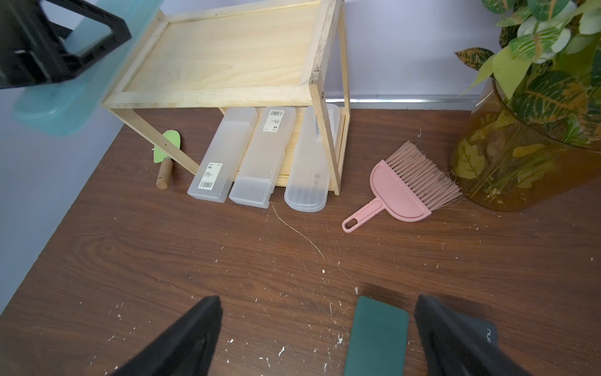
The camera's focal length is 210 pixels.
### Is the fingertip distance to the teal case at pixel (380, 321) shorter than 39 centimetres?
yes

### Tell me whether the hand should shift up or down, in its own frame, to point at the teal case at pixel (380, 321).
down

